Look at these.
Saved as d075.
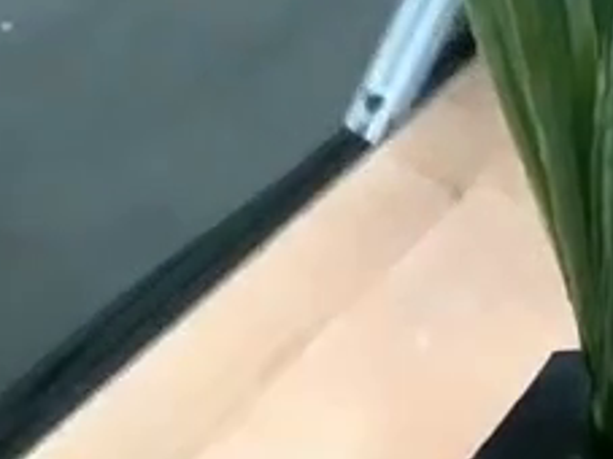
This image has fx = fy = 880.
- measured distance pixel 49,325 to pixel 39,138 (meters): 0.37
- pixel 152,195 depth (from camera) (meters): 1.55
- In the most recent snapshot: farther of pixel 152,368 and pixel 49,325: pixel 49,325
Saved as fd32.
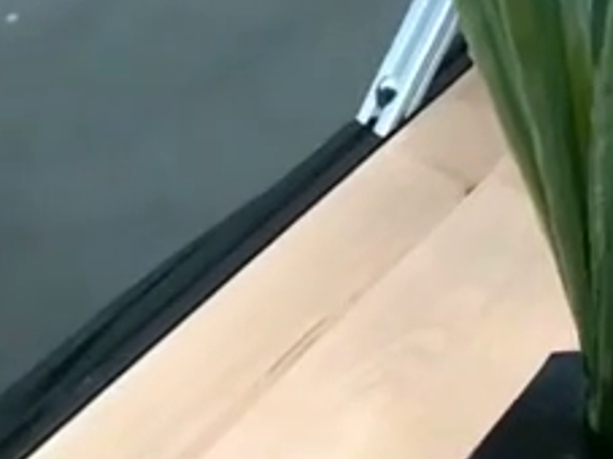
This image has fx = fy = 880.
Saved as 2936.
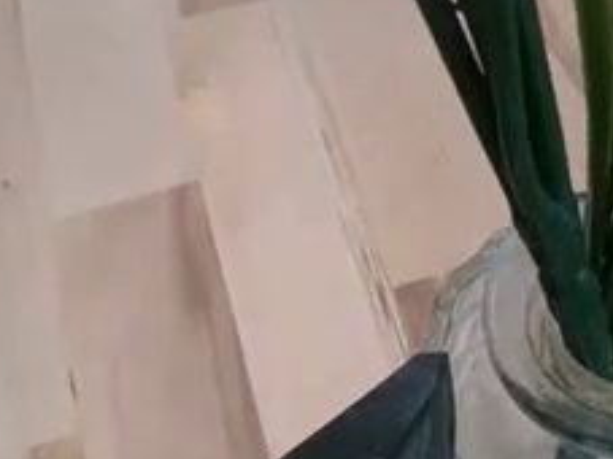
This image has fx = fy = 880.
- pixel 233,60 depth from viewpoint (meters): 0.31
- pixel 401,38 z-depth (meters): 0.30
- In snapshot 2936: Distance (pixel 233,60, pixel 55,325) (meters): 0.10
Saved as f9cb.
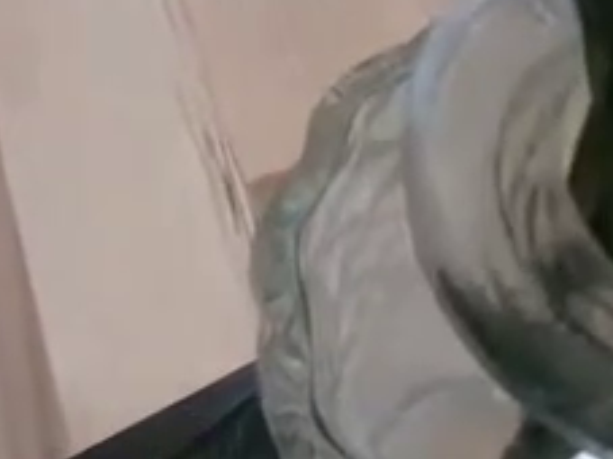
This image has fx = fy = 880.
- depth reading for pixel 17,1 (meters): 0.22
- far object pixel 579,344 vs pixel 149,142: pixel 149,142
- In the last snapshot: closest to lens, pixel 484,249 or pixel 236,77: pixel 484,249
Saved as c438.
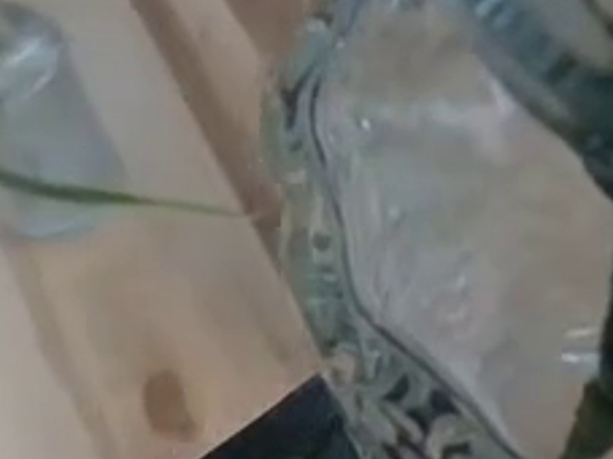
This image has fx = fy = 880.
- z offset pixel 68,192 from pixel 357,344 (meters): 0.36
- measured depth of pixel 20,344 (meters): 0.41
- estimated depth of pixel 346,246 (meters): 0.07
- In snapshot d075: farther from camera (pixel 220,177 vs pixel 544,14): pixel 220,177
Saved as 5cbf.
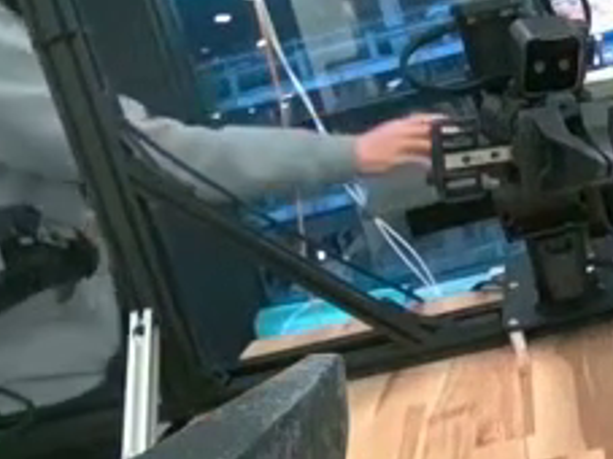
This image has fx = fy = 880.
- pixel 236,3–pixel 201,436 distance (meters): 3.85
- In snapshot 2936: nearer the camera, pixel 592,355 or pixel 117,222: pixel 592,355
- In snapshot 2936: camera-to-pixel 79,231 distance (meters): 0.28
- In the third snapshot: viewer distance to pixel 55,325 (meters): 0.27
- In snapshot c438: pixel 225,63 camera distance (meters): 0.48
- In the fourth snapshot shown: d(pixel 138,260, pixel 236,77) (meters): 0.05
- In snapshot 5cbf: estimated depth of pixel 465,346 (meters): 0.77
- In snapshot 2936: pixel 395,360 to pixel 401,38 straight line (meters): 0.12
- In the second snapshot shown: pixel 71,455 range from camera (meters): 0.37
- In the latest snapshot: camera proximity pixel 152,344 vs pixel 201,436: pixel 201,436
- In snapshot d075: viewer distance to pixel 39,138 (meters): 1.65
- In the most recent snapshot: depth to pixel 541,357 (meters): 0.71
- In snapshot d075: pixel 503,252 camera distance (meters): 0.40
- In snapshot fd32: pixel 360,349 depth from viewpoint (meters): 0.38
